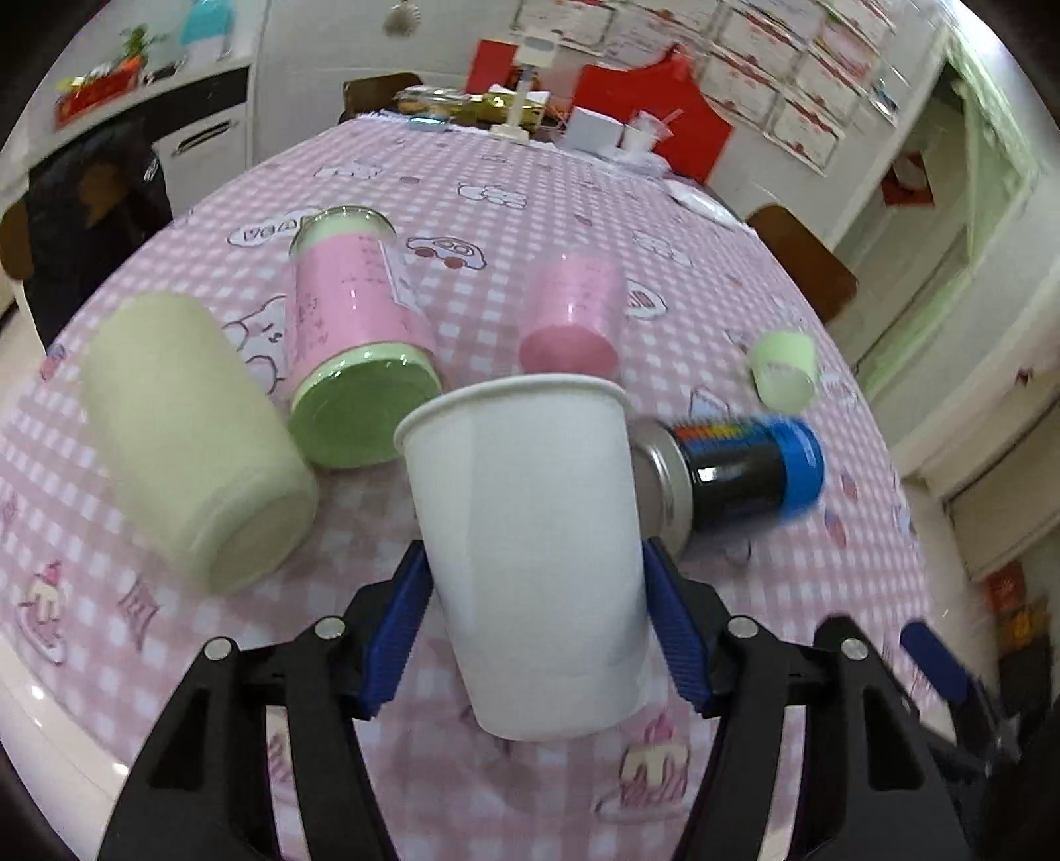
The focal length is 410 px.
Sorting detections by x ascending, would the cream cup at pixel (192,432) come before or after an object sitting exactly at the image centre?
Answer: before
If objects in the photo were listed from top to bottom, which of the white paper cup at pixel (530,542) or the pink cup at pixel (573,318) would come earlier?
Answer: the pink cup
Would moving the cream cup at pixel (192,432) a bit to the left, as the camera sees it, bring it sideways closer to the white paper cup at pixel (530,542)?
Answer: no
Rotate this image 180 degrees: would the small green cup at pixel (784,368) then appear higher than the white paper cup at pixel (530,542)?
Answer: no
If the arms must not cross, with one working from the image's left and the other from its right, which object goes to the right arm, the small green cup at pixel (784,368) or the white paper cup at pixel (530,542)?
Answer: the small green cup
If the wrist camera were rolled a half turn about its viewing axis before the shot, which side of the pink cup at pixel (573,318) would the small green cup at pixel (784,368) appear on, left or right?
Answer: left
